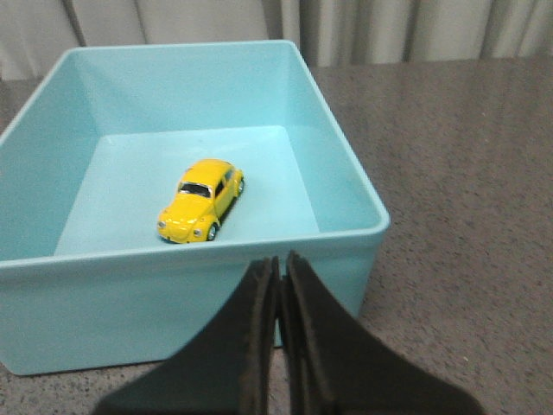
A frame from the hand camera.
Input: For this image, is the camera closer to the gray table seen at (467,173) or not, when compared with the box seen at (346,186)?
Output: no
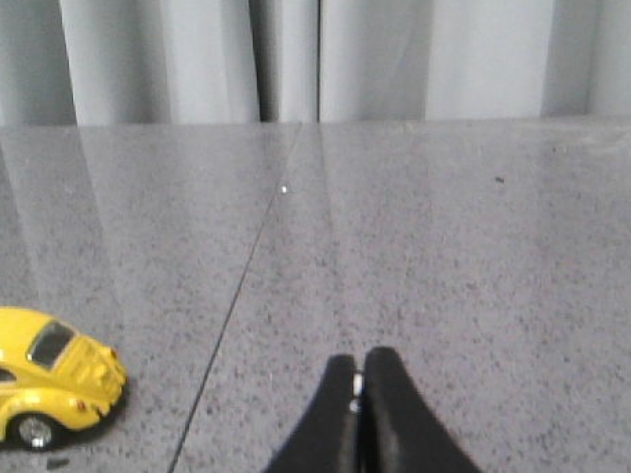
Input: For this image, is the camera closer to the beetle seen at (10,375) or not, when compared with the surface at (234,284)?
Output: yes
